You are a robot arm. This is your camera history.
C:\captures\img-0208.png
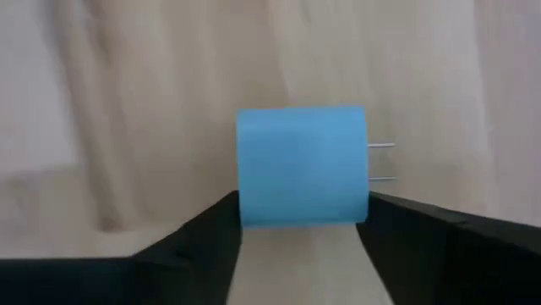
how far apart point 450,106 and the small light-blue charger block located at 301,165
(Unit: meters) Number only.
0.079
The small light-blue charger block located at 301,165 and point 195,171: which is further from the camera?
point 195,171
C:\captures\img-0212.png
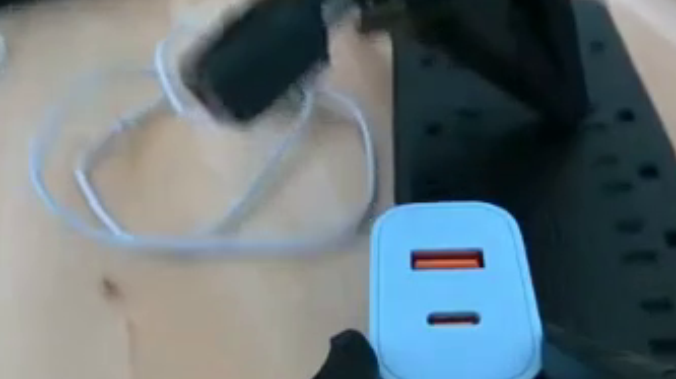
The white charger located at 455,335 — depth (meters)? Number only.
0.097
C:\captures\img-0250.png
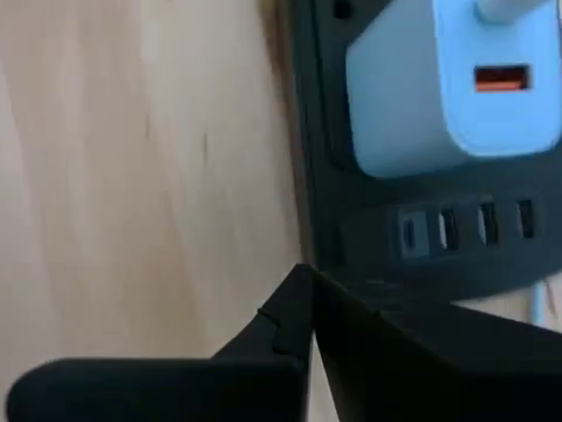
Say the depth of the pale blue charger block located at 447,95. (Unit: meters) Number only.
0.073
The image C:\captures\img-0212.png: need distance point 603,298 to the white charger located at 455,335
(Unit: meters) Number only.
0.101
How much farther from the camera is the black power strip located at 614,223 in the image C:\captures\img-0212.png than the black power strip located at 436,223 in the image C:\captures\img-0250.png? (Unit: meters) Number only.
0.081
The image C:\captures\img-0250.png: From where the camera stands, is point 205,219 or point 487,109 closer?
point 487,109
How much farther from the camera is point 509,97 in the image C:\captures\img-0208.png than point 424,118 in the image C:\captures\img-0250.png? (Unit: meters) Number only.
0.043
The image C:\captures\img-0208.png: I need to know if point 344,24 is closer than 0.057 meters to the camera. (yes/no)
No
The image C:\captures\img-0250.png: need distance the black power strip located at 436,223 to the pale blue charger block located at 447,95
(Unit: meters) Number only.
0.056
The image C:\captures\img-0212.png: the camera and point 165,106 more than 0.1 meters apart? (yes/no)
Yes
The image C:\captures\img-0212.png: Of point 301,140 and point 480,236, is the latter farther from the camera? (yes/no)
No
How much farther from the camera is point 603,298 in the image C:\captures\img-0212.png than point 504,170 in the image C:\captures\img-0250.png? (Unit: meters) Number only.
0.057
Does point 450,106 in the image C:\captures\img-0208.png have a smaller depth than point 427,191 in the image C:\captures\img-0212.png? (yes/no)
Yes
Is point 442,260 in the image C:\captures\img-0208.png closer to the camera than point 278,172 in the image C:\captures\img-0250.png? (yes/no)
Yes
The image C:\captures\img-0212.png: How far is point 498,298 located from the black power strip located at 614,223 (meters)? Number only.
0.116
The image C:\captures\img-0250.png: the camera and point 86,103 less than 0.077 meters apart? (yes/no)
No
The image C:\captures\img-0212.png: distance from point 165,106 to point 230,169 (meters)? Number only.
0.067
